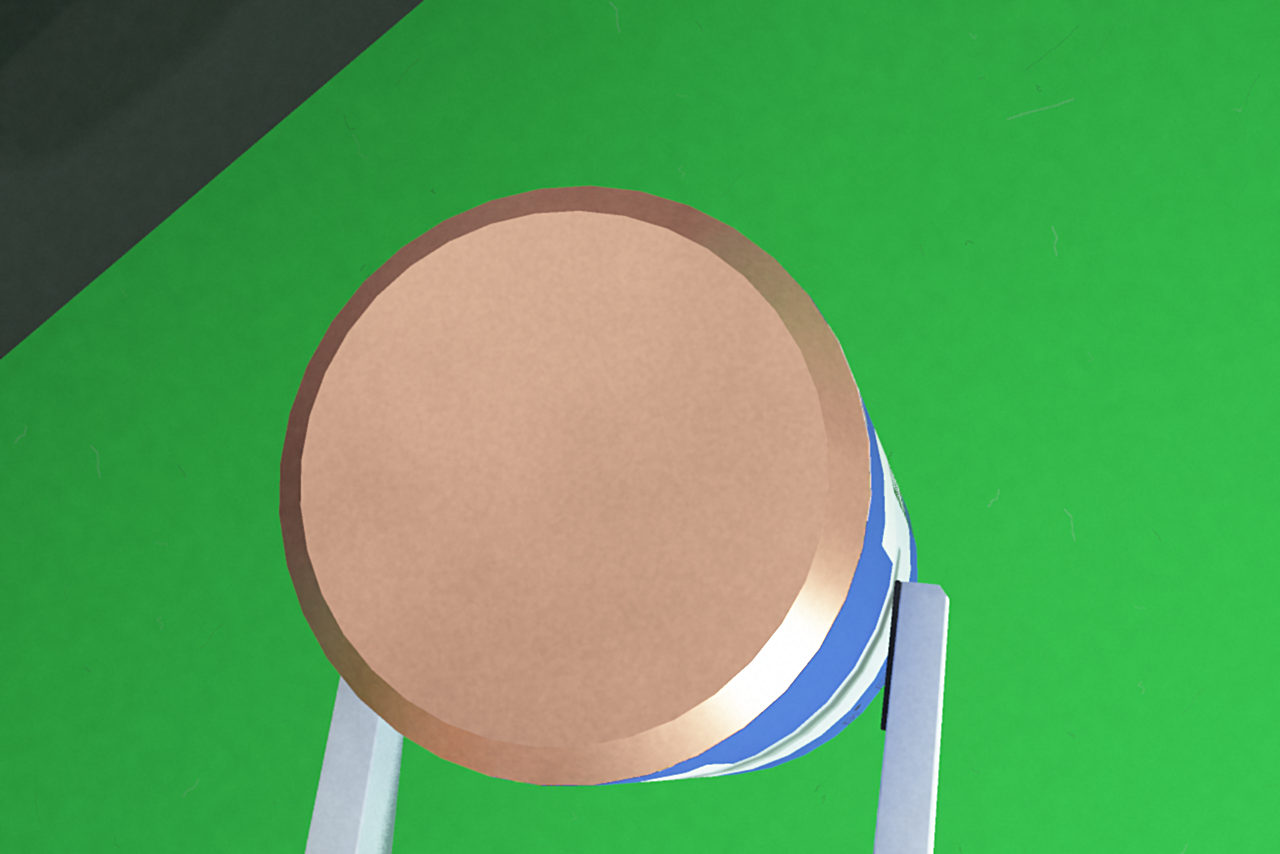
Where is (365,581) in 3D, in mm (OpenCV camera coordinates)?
(-30, 17, 211)

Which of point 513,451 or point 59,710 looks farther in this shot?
point 59,710

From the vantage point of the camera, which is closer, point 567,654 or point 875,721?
point 567,654

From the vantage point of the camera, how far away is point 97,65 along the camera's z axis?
1.315 ft

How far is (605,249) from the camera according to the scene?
0.212 m

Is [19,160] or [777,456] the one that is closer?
[777,456]

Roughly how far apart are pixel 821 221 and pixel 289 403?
14.6 centimetres

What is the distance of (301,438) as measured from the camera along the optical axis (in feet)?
0.708

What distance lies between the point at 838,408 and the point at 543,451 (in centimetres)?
3.2

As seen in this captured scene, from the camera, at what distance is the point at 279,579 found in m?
0.500

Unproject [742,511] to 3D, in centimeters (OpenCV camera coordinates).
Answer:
(1.1, 0.9, 20.5)

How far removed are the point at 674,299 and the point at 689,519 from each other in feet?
0.078

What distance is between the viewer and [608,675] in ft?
0.671

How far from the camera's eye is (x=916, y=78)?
512 mm

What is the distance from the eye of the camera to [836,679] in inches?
9.54

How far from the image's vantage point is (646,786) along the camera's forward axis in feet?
1.627

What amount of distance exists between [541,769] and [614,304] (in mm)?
50
